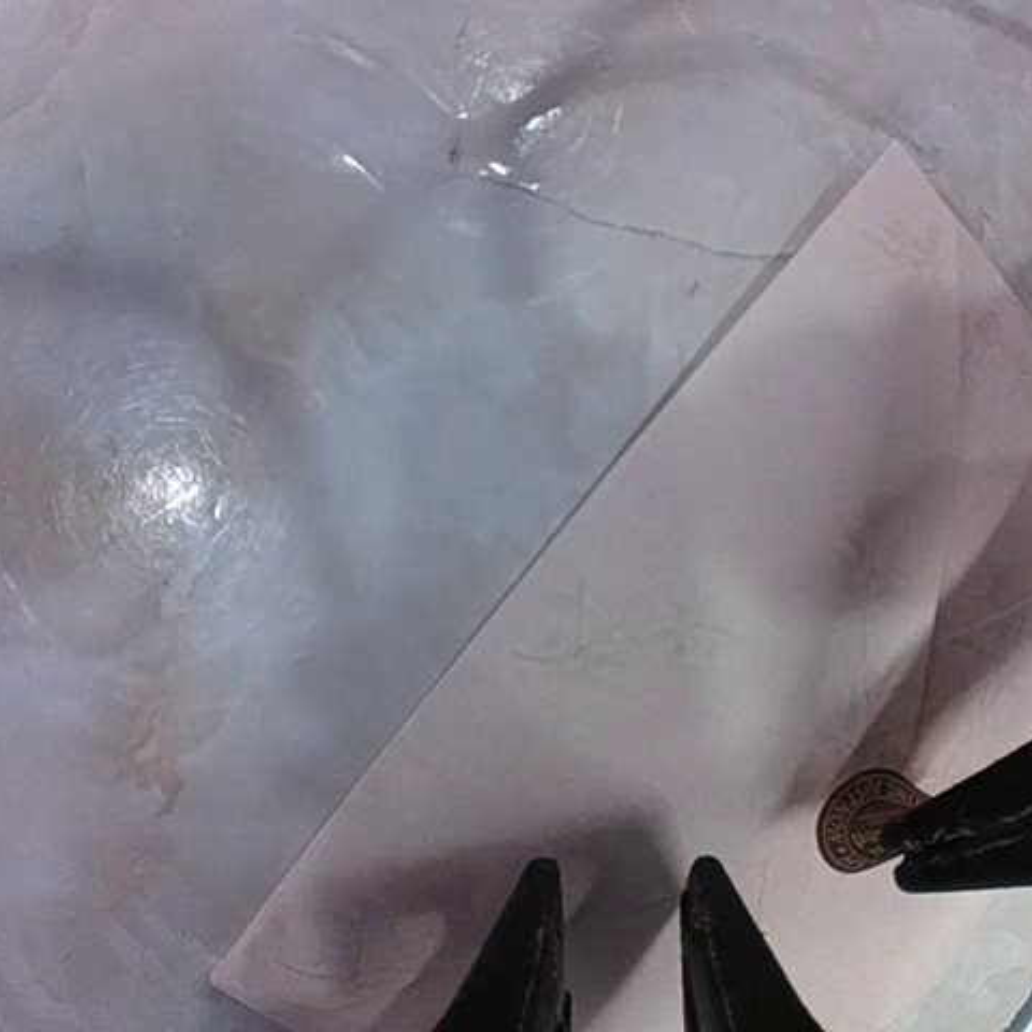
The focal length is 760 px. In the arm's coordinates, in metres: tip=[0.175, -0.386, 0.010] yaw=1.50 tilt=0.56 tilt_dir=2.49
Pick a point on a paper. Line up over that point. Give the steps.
Paper: at (878, 547)
Spot straight below the gripper: (609, 879)
Error right in the image: about 0.044 m
Error up in the image: about 0.045 m
Image right, in the arm's axes = (cos(yaw), sin(yaw)) = (cos(1.50), sin(1.50)) = (0.071, 0.997)
Image up, in the arm's axes = (-sin(yaw), cos(yaw)) = (-0.997, 0.071)
Move = error right * image right + error up * image up = 0.044 * (0.071, 0.997) + 0.045 * (-0.997, 0.071) = (-0.042, 0.047) m
Target = tip + move = (0.175, -0.386) + (-0.042, 0.047) = (0.133, -0.339) m
Distance to move = sqrt((-0.042)^2 + 0.047^2) = 0.063 m
Lined up before moving (within 0.02 m)? 0.063 >= 0.02, so no
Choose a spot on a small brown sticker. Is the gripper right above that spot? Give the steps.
Small brown sticker: at (869, 800)
Spot straight below the gripper: (609, 879)
Error right in the image: about 0.044 m
Error up in the image: about 0.004 m
Image right, in the arm's axes = (cos(yaw), sin(yaw)) = (cos(1.50), sin(1.50)) = (0.071, 0.997)
Image up, in the arm's axes = (-sin(yaw), cos(yaw)) = (-0.997, 0.071)
Move = error right * image right + error up * image up = 0.044 * (0.071, 0.997) + 0.004 * (-0.997, 0.071) = (-0.001, 0.044) m
Target = tip + move = (0.175, -0.386) + (-0.001, 0.044) = (0.174, -0.342) m
Distance to move = sqrt((-0.001)^2 + 0.044^2) = 0.044 m
Lined up (within 0.02 m)? 0.044 >= 0.02, so no
